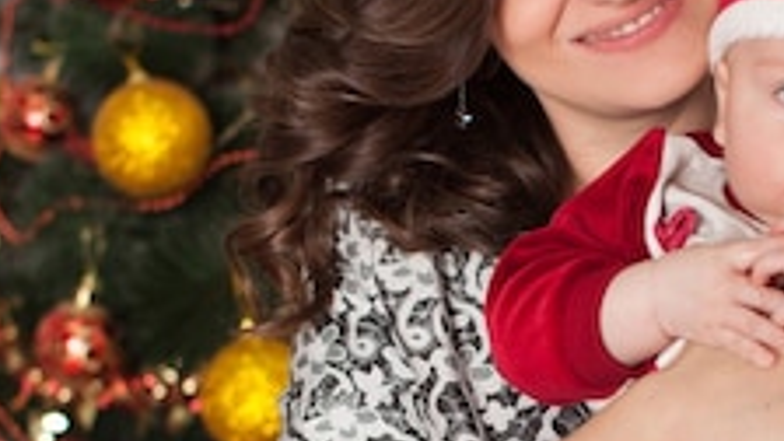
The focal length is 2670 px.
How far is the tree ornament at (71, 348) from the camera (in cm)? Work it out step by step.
Endpoints: (52, 308), (99, 388)
True span ≈ 9.2 cm
Apparent span = √((99 - 52)² + (388 - 308)²) = 93 px
Distance from the camera = focal length × true span / apparent span = 2670 × 9.2 / 93 = 264.1 cm
